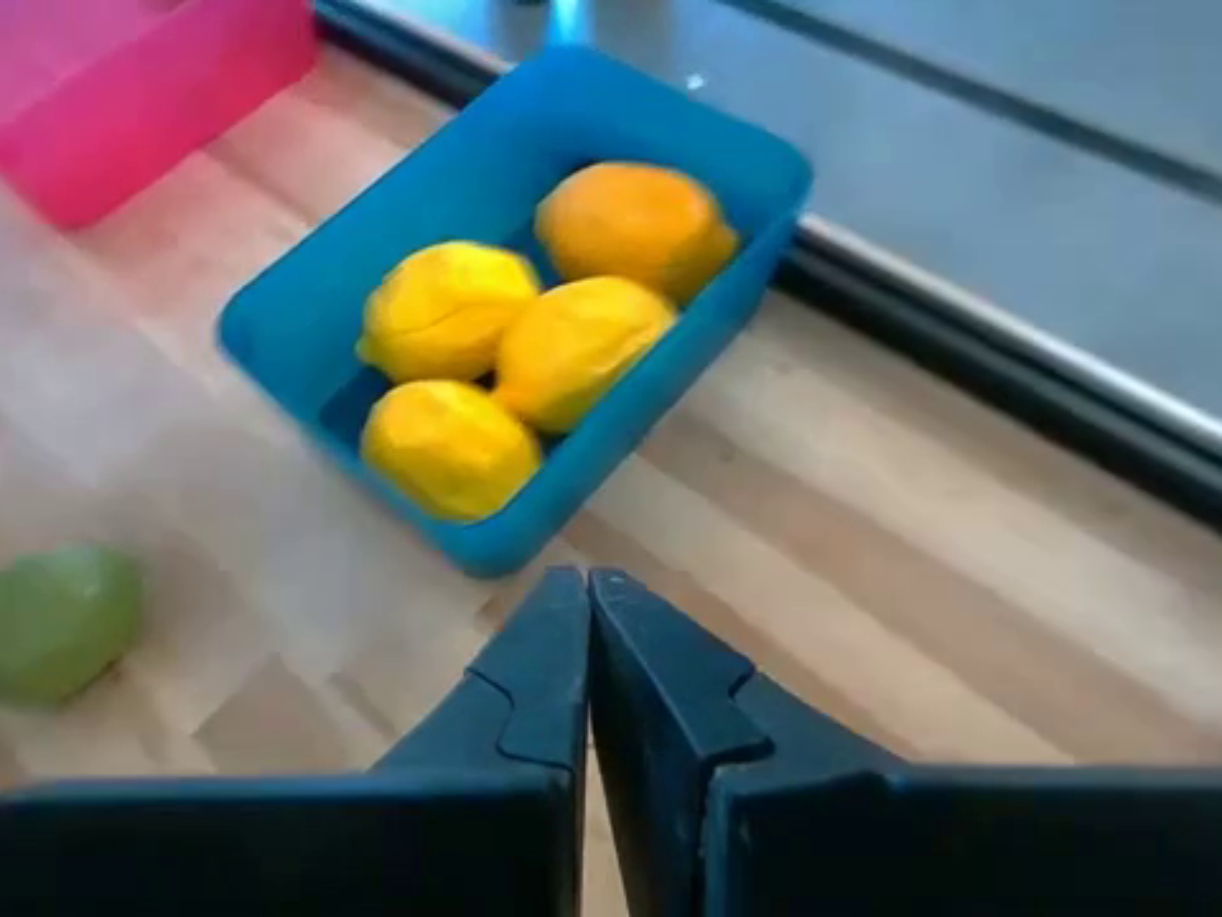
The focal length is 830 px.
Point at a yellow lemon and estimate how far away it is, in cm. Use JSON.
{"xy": [449, 296], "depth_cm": 29.5}
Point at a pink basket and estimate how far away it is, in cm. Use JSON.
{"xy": [87, 87], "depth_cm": 35.2}
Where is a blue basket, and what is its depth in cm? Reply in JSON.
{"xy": [574, 113], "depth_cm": 33.7}
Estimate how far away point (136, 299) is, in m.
0.372
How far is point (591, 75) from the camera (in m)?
0.323
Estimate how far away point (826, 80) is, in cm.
166.4
